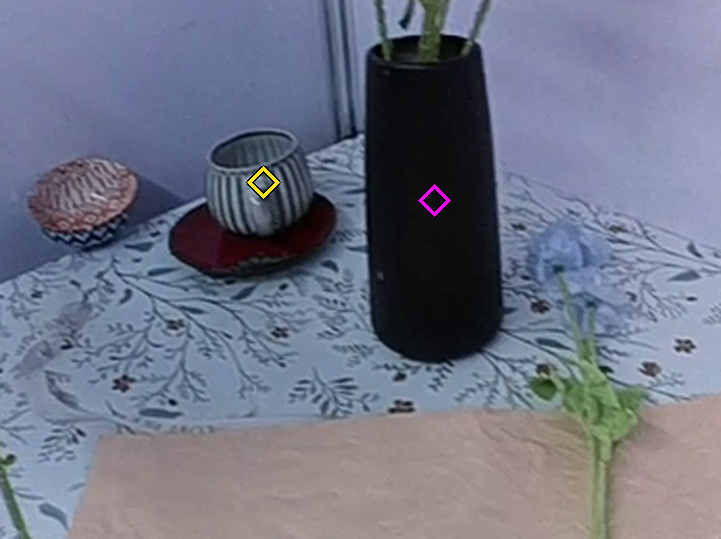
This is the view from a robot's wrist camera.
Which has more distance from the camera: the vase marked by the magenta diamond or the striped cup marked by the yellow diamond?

striped cup

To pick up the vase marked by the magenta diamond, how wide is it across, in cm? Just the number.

8

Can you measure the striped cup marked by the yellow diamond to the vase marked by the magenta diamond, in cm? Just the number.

21

